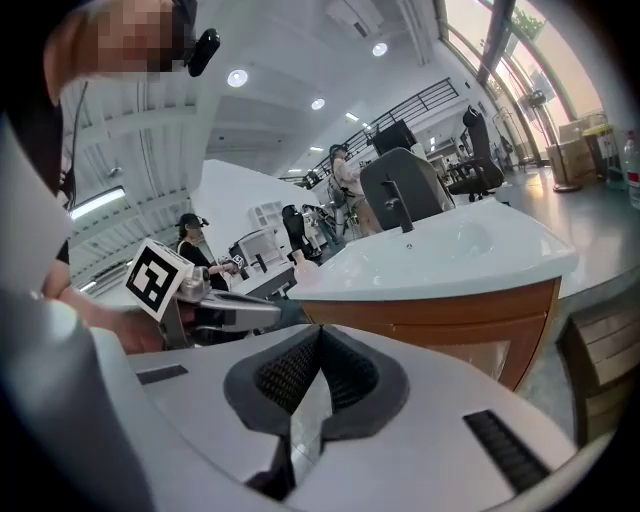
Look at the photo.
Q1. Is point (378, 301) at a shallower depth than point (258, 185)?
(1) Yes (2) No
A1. 1

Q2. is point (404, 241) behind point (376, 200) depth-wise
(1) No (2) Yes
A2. 1

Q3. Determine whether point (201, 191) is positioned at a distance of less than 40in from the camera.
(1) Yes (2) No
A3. 2

